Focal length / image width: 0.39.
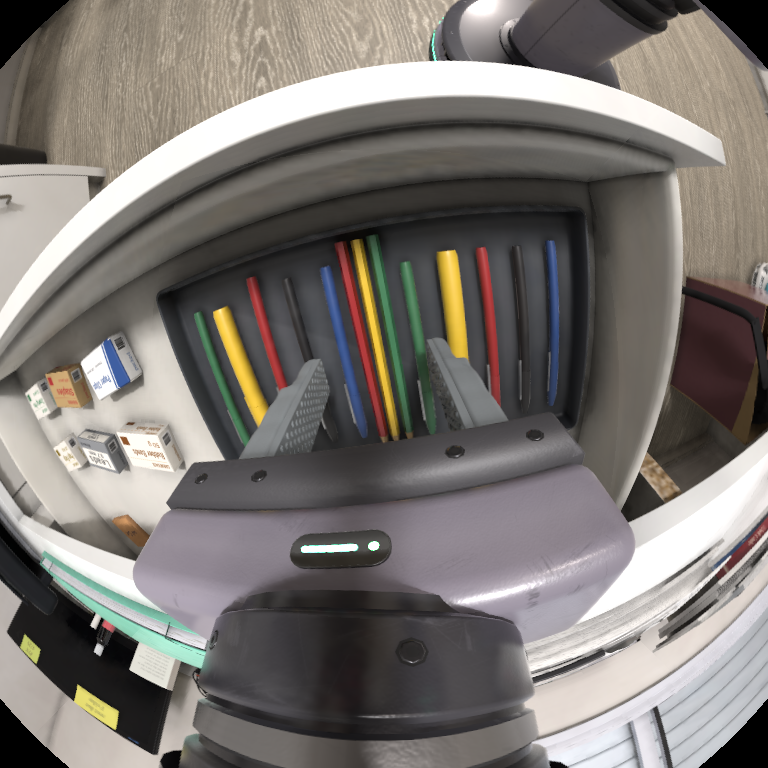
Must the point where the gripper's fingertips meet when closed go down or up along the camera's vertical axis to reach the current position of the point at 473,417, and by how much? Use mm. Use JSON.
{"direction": "down", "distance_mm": 22}

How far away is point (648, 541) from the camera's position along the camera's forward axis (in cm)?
14.6

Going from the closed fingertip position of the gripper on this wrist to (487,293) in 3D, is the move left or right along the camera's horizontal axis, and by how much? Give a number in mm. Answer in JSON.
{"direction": "right", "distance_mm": 78}

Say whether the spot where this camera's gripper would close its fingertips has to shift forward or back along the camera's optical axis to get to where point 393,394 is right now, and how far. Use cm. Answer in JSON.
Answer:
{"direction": "forward", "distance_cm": 5.7}

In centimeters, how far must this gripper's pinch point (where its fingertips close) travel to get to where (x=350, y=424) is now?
8.7

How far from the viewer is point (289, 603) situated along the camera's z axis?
0.035m

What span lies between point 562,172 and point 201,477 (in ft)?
0.827

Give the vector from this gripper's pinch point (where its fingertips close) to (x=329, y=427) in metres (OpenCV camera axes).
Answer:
(-0.041, 0.047, 0.060)

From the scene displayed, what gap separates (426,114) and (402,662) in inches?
5.85

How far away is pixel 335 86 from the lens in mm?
65

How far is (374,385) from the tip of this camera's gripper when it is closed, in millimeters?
46

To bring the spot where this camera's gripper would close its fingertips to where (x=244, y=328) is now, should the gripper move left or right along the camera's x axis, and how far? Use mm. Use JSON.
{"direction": "left", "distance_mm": 105}

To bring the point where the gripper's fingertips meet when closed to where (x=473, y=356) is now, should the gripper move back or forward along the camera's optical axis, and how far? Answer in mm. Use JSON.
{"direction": "forward", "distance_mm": 43}

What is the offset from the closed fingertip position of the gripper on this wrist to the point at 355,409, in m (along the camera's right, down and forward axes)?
(-0.018, 0.031, 0.052)

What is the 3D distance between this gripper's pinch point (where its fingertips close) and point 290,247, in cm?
10.4

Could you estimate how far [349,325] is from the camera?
0.711 ft

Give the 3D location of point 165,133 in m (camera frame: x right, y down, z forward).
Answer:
(-0.651, -0.746, 0.490)

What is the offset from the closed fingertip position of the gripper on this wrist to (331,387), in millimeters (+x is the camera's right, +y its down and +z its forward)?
(-38, 14, 54)

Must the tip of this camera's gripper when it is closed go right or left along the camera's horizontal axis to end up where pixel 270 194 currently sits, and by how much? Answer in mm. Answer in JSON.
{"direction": "left", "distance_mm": 53}

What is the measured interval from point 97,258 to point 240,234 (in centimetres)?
10.7
